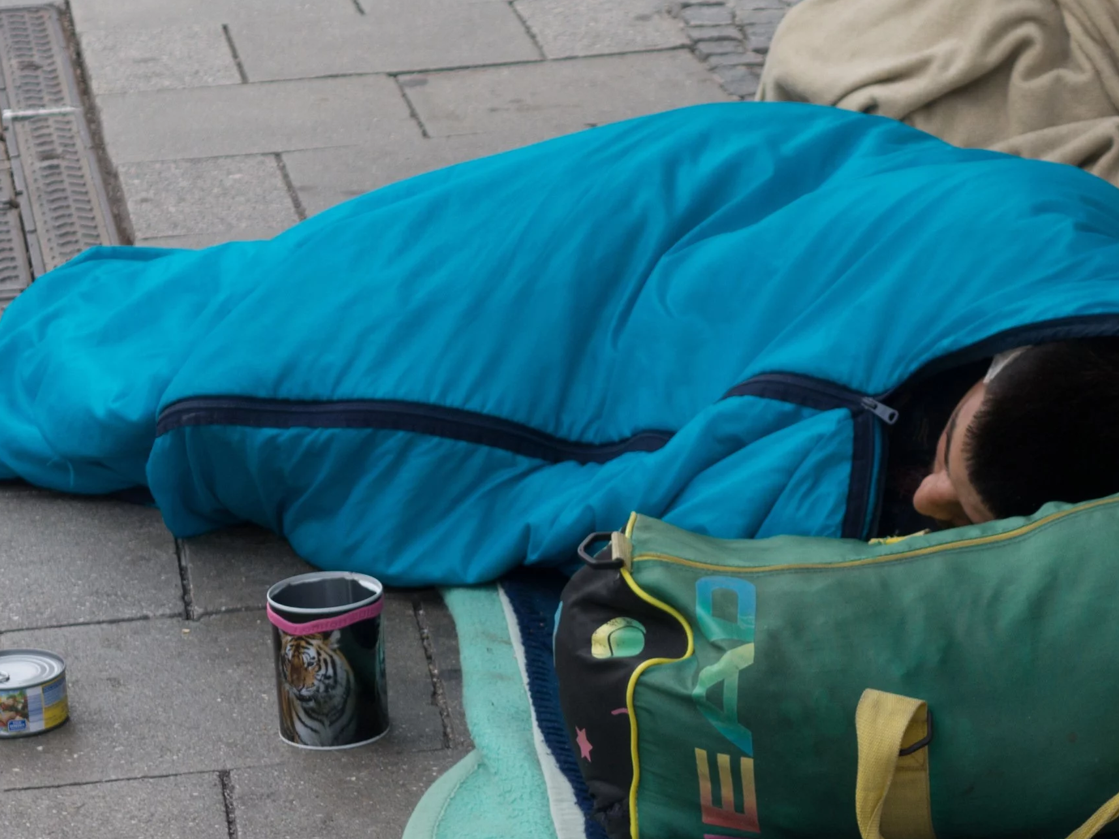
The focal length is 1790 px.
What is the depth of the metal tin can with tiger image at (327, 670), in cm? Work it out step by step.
Edges: (323, 572), (330, 748)
Real span ≈ 23.4 cm
Span in the image = √((330 − 323)² + (748 − 572)²) = 176 px
Distance from the camera = focal length × real span ÷ span in the image = 1790 × 23.4 ÷ 176 = 238.0 cm
